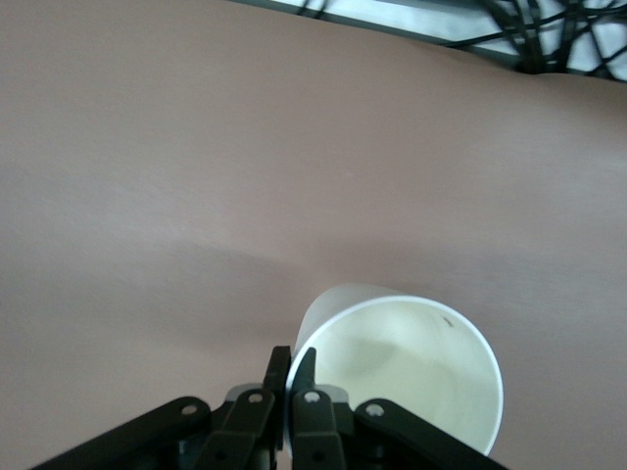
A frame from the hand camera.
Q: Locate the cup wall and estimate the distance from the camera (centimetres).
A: (411, 367), 18.9 centimeters
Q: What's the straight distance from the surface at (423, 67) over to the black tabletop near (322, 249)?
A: I'd need a view that shows the black tabletop, and this one doesn't.
